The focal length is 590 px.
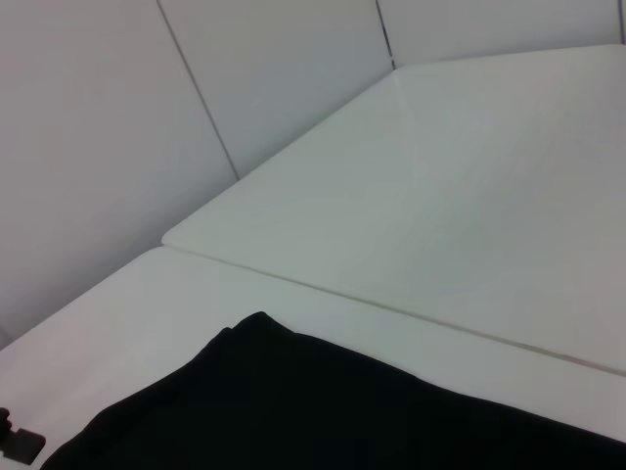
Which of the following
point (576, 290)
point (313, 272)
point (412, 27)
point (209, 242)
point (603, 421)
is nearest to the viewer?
point (603, 421)

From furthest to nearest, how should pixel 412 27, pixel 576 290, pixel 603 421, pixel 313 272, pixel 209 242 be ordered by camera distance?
1. pixel 412 27
2. pixel 209 242
3. pixel 313 272
4. pixel 576 290
5. pixel 603 421

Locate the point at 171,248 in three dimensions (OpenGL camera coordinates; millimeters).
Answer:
(-193, -16, -776)

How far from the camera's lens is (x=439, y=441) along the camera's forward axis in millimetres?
371

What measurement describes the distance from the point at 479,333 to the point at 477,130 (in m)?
0.379

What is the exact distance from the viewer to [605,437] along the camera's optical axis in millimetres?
336

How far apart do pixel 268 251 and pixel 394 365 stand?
0.266 meters

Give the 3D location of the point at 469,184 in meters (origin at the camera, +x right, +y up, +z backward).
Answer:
(0.162, 0.056, -0.639)

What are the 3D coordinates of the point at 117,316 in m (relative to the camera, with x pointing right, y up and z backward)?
(-0.225, -0.090, -0.667)

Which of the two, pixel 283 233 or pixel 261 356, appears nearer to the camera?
pixel 261 356

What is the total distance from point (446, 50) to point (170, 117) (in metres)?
0.478

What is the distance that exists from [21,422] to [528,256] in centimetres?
48.1

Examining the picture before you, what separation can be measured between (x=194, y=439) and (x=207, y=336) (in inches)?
5.20

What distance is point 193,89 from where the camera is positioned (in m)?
0.840

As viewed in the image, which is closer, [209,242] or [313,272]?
[313,272]

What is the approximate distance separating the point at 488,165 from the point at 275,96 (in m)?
0.401

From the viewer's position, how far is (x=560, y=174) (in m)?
0.593

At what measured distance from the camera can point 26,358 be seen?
657mm

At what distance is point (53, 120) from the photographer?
2.389 ft

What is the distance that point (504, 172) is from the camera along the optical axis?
63.4cm

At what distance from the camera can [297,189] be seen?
2.599 ft

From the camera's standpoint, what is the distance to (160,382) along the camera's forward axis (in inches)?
20.66

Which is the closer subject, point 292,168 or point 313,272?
point 313,272
